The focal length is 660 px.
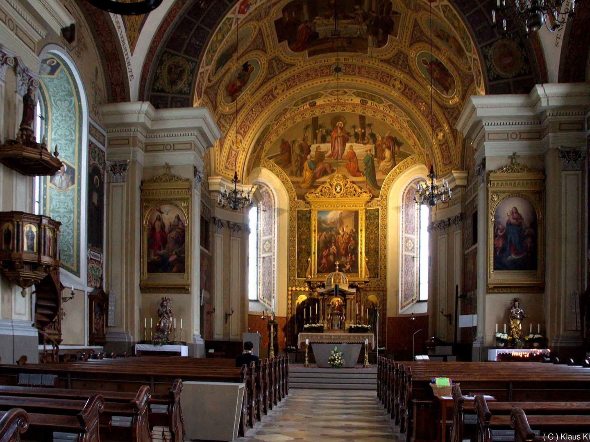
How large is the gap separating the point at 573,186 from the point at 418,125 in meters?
8.93

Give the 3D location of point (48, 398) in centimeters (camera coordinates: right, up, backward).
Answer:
(-183, -132, -486)

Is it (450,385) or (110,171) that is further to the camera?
(110,171)

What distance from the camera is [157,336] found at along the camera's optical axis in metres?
15.3

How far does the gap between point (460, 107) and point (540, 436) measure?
16420 millimetres

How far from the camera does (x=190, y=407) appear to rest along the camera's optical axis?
766cm

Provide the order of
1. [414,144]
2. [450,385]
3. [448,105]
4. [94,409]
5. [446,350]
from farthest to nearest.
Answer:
[414,144] > [448,105] > [446,350] > [450,385] > [94,409]

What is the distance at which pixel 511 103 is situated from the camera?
15445 millimetres

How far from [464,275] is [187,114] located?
9.53 m

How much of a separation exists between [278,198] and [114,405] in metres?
21.3

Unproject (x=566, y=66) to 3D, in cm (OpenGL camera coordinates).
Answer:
(609, 347, -1490)

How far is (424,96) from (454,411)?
16.9 m

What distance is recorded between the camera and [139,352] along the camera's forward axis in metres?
15.0

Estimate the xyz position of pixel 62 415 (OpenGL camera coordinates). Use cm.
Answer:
(-149, -125, -419)

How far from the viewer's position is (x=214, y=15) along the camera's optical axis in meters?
16.4

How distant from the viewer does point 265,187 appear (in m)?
26.0

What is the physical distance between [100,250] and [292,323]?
11.3m

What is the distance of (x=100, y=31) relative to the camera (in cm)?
1508

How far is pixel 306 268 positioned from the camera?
84.6 ft

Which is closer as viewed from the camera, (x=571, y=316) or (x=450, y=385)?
(x=450, y=385)

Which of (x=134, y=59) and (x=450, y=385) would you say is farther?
(x=134, y=59)

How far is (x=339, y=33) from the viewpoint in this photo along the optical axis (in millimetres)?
20390

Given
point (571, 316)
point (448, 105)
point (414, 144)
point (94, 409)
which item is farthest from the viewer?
point (414, 144)
